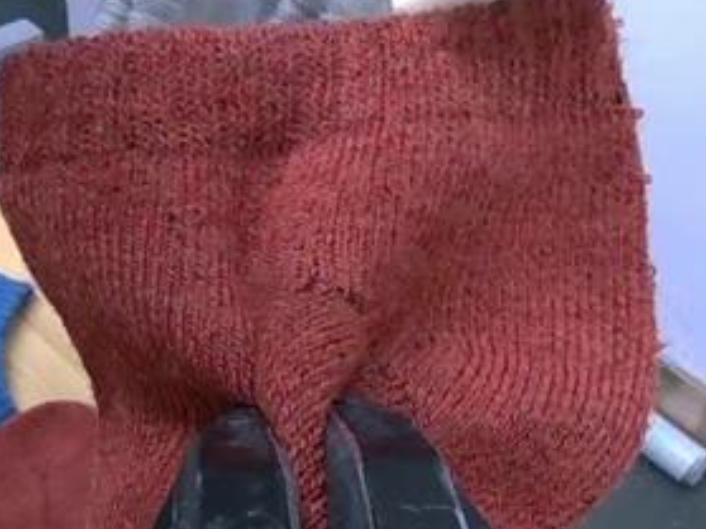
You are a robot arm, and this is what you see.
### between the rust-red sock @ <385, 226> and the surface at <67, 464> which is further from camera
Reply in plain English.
The surface at <67, 464> sits farther back.

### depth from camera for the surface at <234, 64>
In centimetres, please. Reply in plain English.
It's about 10.9 centimeters away.

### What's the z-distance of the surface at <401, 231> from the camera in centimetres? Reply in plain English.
I'd say 11.0 centimeters.

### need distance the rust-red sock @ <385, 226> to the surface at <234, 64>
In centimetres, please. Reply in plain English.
I get 2.4 centimeters.

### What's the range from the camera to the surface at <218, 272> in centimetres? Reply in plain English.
Its depth is about 10.7 centimeters.

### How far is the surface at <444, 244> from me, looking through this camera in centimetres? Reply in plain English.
The camera is 11.4 centimeters from the surface at <444, 244>.

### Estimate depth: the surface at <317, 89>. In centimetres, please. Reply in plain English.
Looks like 11.2 centimeters.

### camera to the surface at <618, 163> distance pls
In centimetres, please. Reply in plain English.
The camera is 12.0 centimeters from the surface at <618, 163>.

